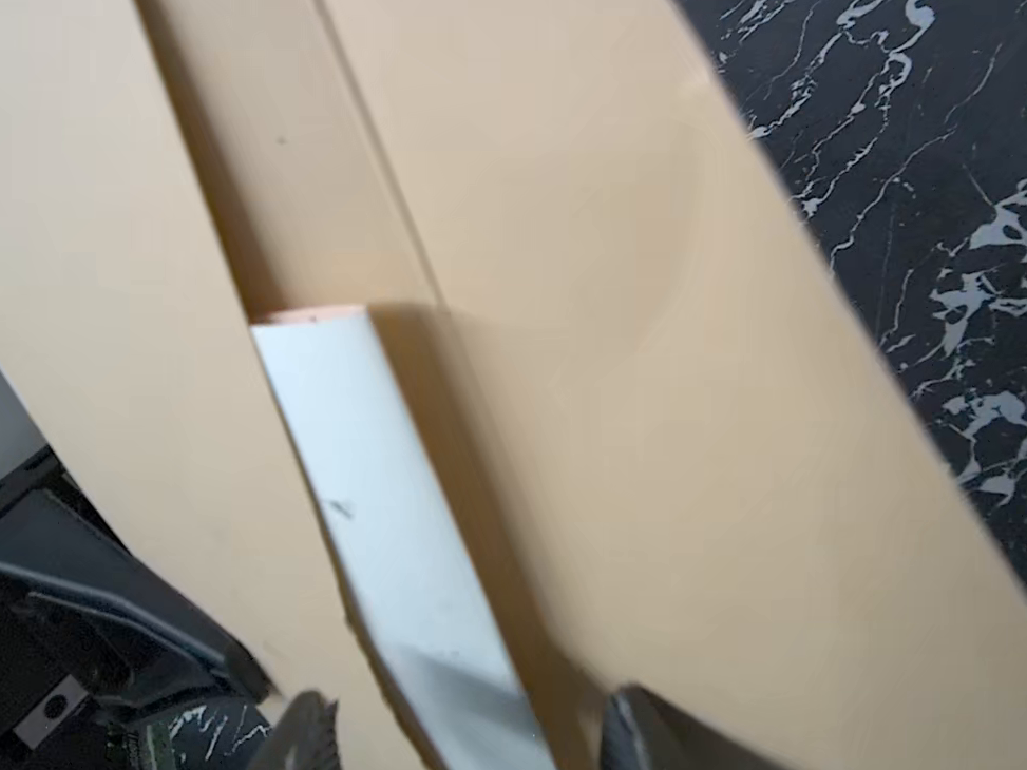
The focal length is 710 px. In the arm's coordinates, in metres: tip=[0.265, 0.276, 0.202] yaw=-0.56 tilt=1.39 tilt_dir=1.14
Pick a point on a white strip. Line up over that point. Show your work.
White strip: at (400, 535)
Where the gripper would land: (504, 742)
Offset right in the image ≈ 0.003 m
Offset up in the image ≈ 0.014 m
Image right, in the arm's axes = (cos(yaw), sin(yaw)) = (cos(-0.56), sin(-0.56)) = (0.847, -0.531)
Image up, in the arm's axes = (-sin(yaw), cos(yaw)) = (0.531, 0.847)
Move = offset right × image right + offset up × image up = 0.003 × (0.847, -0.531) + 0.014 × (0.531, 0.847) = (0.010, 0.010) m
New position = tip + move = (0.265, 0.276) + (0.010, 0.010) = (0.275, 0.286) m
Distance to move = √(0.010² + 0.010²) = 0.014 m
Lined up before moving (within 0.02 m)? 0.014 < 0.02, so yes
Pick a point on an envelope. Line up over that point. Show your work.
Envelope: at (529, 118)
Where the gripper would land: (504, 742)
Offset right in the image ≈ 0.046 m
Offset up in the image ≈ 0.017 m
Image right, in the arm's axes = (cos(yaw), sin(yaw)) = (cos(-0.56), sin(-0.56)) = (0.847, -0.531)
Image up, in the arm's axes = (-sin(yaw), cos(yaw)) = (0.531, 0.847)
Move = offset right × image right + offset up × image up = 0.046 × (0.847, -0.531) + 0.017 × (0.531, 0.847) = (0.048, -0.010) m
New position = tip + move = (0.265, 0.276) + (0.048, -0.010) = (0.313, 0.266) m
Distance to move = √(0.048² + (-0.010)²) = 0.049 m
Lined up before moving (within 0.02 m)? 0.049 ≥ 0.02, so no
